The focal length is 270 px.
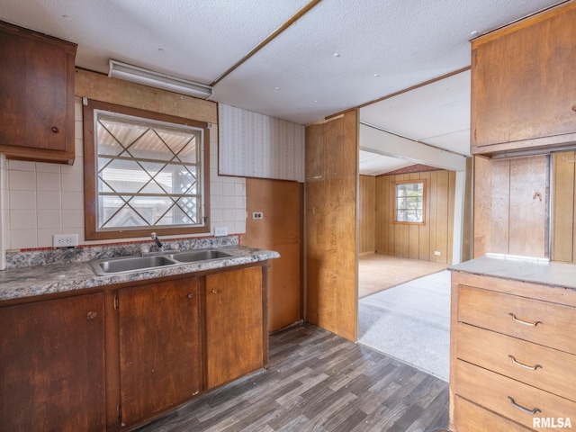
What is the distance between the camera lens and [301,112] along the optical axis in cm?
290

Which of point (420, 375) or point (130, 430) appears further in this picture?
point (420, 375)

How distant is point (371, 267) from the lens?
6184 mm

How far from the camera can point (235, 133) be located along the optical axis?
2.76 metres

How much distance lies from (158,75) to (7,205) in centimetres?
136

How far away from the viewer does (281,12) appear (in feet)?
4.72

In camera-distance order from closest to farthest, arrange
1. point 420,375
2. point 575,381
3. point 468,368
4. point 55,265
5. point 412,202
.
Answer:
point 575,381
point 468,368
point 55,265
point 420,375
point 412,202

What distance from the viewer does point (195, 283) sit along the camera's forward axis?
1874mm

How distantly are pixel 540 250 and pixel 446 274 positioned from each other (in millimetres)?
4180

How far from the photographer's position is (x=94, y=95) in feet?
6.64

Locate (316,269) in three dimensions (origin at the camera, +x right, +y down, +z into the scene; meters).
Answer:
(0.34, 0.64, 3.20)

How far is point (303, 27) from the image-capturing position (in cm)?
154

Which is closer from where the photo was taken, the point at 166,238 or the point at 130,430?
the point at 130,430

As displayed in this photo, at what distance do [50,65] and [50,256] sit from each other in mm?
1224

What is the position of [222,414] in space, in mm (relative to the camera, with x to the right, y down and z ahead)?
(-439, 1336, 1812)

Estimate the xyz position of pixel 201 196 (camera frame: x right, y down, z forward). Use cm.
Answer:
(-83, -18, 256)

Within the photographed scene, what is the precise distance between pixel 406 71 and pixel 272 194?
1.71 m

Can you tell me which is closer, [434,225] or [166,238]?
[166,238]

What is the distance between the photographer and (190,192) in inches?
100.0

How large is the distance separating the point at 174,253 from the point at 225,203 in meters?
0.70

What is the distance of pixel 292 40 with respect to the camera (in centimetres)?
167

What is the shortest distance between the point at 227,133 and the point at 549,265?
2.70 meters

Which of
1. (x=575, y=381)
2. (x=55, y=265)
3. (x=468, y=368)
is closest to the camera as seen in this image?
(x=575, y=381)
